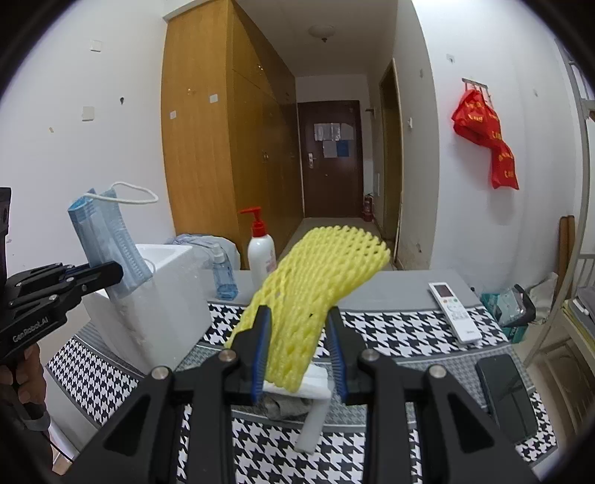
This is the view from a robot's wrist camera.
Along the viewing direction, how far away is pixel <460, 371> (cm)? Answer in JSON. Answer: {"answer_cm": 24.4}
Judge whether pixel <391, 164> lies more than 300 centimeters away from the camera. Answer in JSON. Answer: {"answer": false}
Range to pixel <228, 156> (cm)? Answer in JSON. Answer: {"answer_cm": 133.9}
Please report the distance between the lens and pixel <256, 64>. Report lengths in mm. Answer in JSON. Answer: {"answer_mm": 1538}
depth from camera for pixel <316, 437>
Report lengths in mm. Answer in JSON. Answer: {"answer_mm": 194}
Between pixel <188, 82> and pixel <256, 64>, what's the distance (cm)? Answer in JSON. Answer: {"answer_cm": 76.2}
